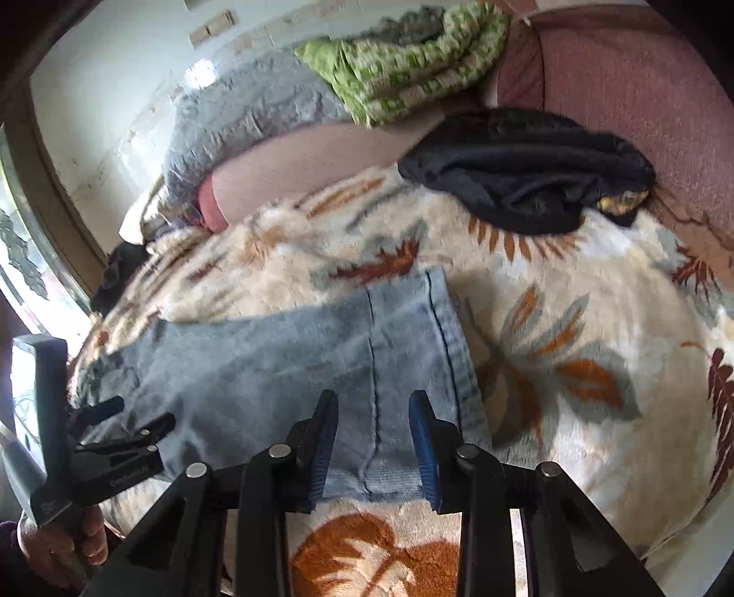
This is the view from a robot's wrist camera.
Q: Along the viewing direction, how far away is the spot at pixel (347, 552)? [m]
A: 0.121 metres
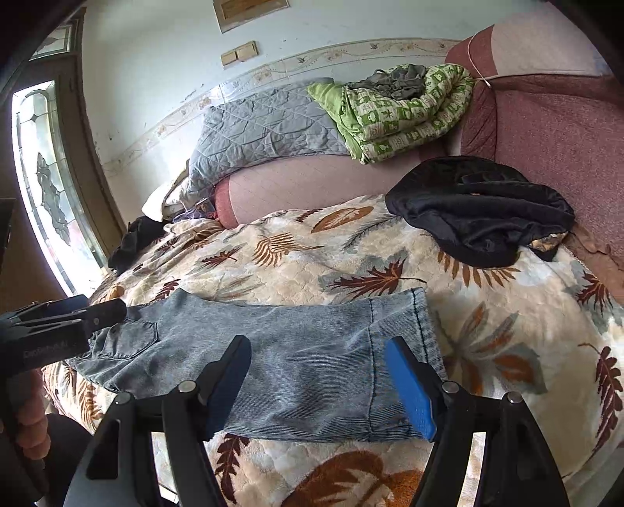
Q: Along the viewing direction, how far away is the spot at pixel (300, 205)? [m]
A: 0.724 metres
